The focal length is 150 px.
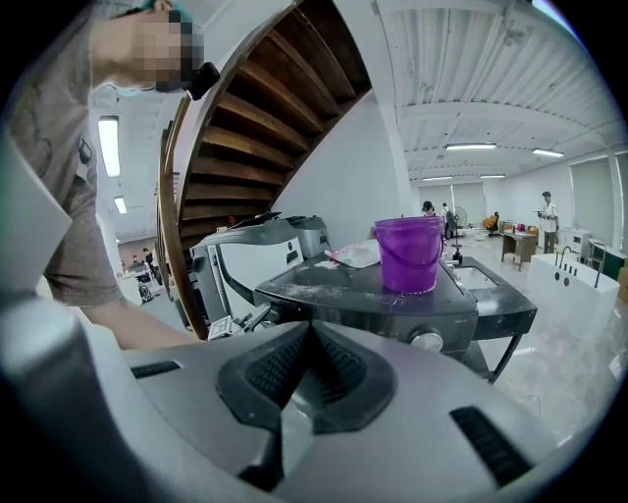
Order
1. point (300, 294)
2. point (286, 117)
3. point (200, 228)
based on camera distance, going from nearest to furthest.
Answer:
point (300, 294) < point (286, 117) < point (200, 228)

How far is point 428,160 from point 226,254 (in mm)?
4398

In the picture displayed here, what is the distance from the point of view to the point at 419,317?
21.9 cm

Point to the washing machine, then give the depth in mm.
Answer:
[392,296], 298 mm

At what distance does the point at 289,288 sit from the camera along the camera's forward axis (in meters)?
0.428

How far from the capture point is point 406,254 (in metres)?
0.280

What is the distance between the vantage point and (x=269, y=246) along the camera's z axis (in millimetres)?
721

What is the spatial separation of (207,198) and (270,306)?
141.4 cm

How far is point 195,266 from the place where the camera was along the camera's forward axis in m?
0.781

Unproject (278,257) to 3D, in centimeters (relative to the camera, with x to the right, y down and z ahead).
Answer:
(-18.9, 4.4, 76.0)

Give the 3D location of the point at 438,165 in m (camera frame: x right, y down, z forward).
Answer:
(3.178, -2.158, 2.843)

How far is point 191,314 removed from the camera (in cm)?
122.6

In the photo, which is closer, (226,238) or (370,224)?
(226,238)

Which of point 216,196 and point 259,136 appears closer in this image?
point 259,136

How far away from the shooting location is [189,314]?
3.965 ft

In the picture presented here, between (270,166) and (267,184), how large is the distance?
0.749 ft

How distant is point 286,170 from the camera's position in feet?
5.644

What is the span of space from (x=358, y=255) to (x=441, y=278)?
0.880 ft
